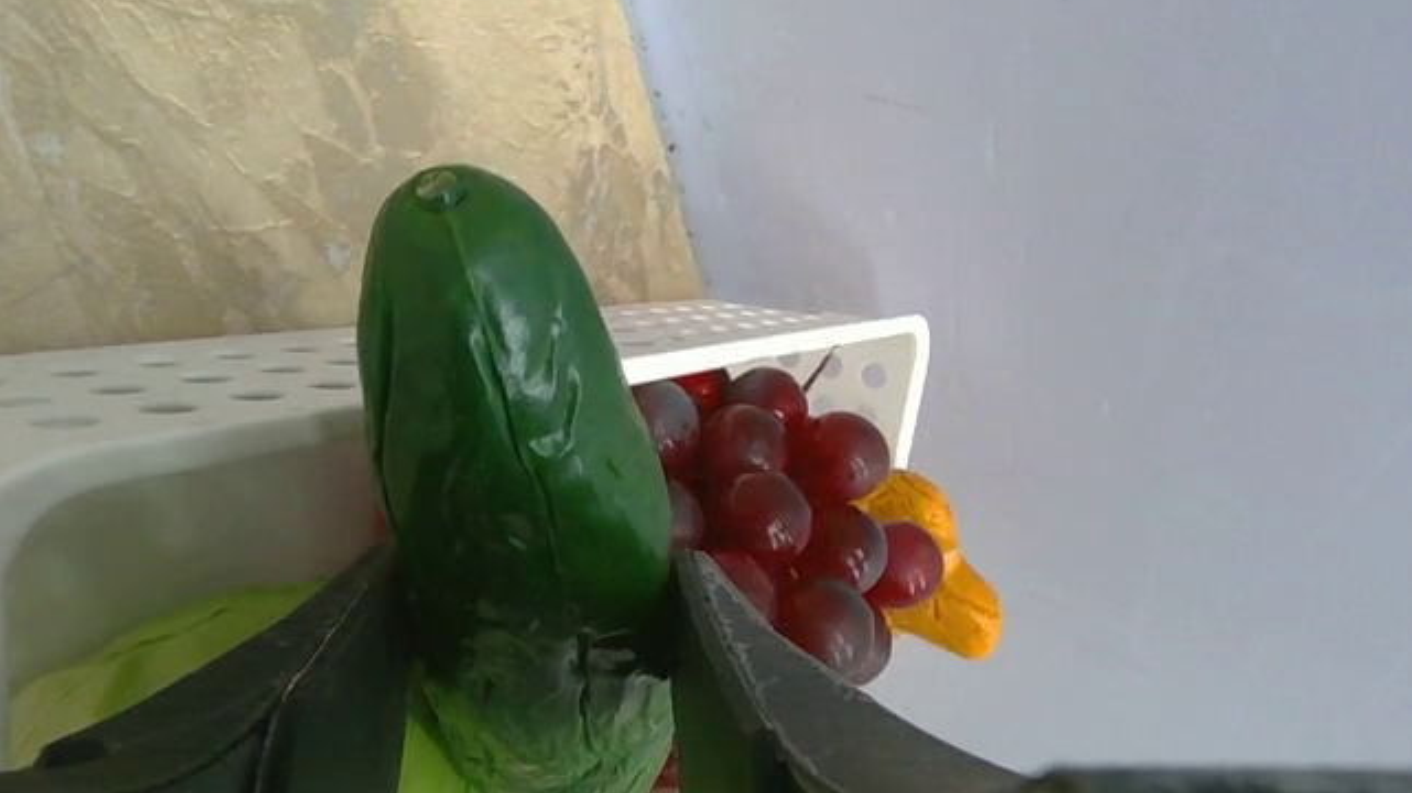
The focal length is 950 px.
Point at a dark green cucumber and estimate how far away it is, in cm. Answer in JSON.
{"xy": [523, 494], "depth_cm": 11.3}
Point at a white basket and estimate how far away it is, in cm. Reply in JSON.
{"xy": [82, 487], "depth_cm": 10.9}
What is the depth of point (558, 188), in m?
0.284
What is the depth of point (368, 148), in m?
0.228
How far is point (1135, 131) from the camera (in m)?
0.249
